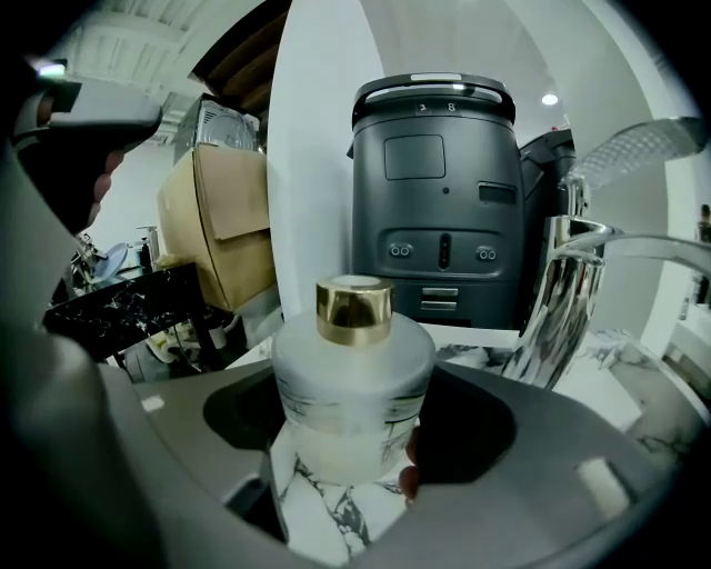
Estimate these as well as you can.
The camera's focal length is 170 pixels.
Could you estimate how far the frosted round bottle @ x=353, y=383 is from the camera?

47 mm

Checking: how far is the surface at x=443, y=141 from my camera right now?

335 mm

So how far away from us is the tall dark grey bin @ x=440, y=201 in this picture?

382 mm

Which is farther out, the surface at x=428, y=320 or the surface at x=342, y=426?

the surface at x=428, y=320

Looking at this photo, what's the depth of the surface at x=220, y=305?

445 mm

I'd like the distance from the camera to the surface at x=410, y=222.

422 mm

